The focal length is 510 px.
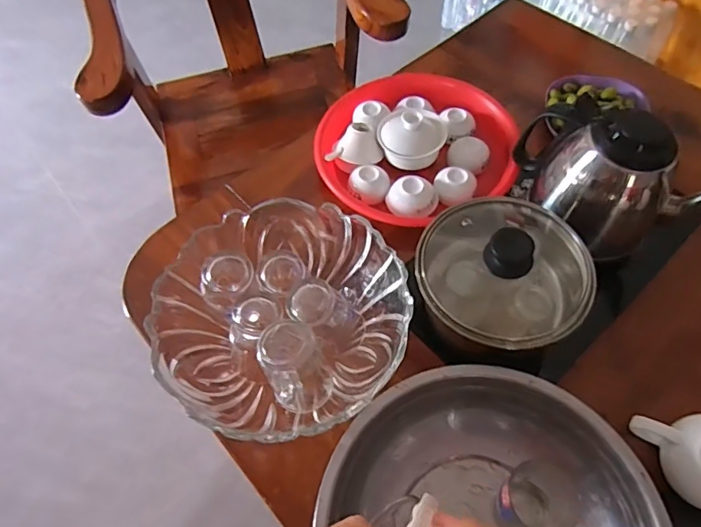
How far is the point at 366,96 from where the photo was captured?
27.88 inches

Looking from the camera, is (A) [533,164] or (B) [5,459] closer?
(A) [533,164]

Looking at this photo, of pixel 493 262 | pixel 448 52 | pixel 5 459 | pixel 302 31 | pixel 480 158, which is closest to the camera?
pixel 493 262

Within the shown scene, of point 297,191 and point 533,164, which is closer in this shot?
point 533,164

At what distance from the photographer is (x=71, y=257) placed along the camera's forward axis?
1.411 m

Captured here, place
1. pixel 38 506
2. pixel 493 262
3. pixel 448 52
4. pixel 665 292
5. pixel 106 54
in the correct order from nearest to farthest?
pixel 493 262 → pixel 665 292 → pixel 448 52 → pixel 106 54 → pixel 38 506

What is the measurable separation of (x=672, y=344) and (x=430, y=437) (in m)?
0.282

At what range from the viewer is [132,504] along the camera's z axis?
114.0 centimetres

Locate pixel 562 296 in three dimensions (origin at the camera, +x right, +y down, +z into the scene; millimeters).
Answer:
(215, 33, 515)

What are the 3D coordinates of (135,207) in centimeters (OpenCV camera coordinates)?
(-68.3, -17.6, 162.2)

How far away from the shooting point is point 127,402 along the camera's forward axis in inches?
47.79

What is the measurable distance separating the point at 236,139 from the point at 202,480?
81.4 cm

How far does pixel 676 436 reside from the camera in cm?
43.7

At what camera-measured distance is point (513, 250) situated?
455 millimetres

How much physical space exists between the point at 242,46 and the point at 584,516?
122.0 cm

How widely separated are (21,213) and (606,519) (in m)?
1.711

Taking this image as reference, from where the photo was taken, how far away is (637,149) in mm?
486

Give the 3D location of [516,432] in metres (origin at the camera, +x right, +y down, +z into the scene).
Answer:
(0.147, 0.150, 0.453)

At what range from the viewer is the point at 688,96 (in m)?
0.702

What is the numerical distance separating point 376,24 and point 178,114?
59.6 cm

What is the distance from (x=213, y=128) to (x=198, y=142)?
61 millimetres

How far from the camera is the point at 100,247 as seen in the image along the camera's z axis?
138.4 centimetres

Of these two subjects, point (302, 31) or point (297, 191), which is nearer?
point (297, 191)
